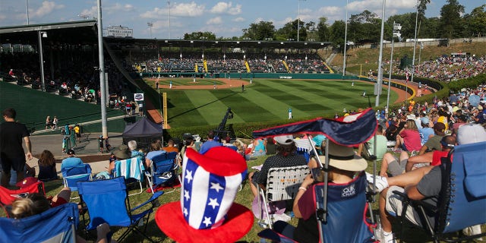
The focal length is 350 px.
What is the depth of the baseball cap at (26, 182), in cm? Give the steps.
Opposite edges: (16, 186), (37, 178)
True size ≈ 35.5 cm
Size in pixels = √((37 − 16)² + (186 − 178)²) = 22 px
Depth = focal length × true size / size in pixels = 350 × 35.5 / 22 = 564.8 cm
